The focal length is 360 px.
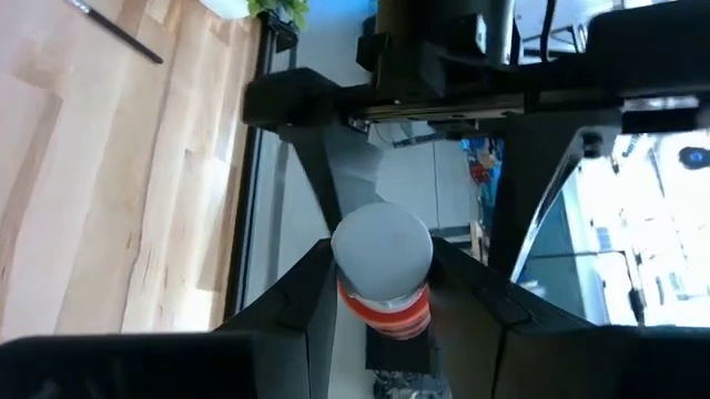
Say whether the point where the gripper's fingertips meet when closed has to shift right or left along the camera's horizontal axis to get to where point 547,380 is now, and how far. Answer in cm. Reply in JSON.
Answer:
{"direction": "right", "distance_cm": 1.8}

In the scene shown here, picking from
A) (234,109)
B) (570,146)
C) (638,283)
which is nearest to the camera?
(570,146)

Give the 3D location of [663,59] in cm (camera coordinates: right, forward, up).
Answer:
(8.3, 9.6, 3.7)

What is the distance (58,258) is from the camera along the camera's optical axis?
0.304m

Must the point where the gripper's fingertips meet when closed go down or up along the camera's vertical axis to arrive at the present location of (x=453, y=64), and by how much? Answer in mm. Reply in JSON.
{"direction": "up", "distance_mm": 67}

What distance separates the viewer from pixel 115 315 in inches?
13.41

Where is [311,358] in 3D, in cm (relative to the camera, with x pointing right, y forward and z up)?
(-0.8, 6.7, -3.0)

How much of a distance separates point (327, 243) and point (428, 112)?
0.270ft

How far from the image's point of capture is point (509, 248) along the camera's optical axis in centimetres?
12.3

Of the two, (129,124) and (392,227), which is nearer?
(392,227)

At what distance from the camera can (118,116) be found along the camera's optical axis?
369 millimetres

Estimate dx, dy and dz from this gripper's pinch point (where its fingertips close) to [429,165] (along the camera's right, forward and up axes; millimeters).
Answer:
(836, 3889, 361)

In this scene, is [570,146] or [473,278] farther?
[570,146]

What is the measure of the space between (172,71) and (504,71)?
1.394 ft

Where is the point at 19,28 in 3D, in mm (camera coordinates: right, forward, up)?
(-282, 303, 142)

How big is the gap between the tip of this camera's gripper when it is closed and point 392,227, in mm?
16

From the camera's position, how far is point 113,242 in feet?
1.140

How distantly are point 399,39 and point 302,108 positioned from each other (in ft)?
0.175

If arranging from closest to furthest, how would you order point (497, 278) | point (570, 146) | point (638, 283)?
point (497, 278)
point (570, 146)
point (638, 283)

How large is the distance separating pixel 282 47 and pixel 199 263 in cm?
41.3

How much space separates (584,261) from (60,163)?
4.511m

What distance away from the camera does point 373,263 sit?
9.6 cm

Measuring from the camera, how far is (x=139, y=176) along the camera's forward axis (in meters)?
0.381

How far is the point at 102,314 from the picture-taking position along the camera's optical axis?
330 mm

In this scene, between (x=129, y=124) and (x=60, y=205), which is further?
(x=129, y=124)

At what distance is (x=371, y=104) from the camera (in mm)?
163

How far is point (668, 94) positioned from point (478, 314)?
83mm
